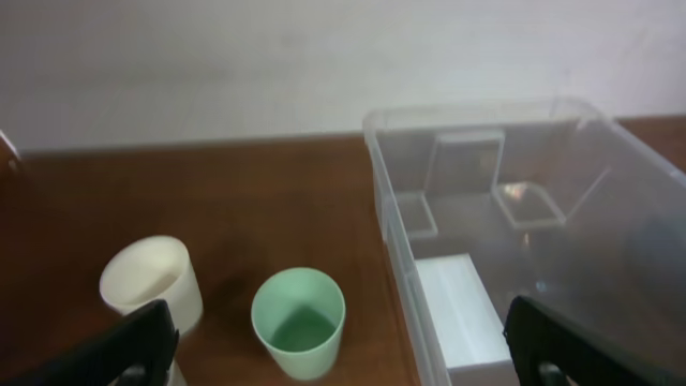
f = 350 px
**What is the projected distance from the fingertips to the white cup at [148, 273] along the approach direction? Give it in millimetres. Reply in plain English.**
Measured along the approach axis, the fingertips are short of the white cup at [148, 273] by 214 millimeters.

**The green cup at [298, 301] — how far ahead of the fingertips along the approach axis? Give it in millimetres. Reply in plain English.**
Moving straight along its axis, the tool tip reaches the level of the green cup at [298, 301] after 185 millimeters.

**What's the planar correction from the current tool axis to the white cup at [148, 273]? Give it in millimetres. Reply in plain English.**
The in-plane displacement from the gripper axis to the white cup at [148, 273] amounts to 202 millimeters left and 160 millimeters down.

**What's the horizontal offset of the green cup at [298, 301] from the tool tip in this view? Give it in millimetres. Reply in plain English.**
To line the gripper up with the green cup at [298, 301], it needs to move 44 millimeters left.

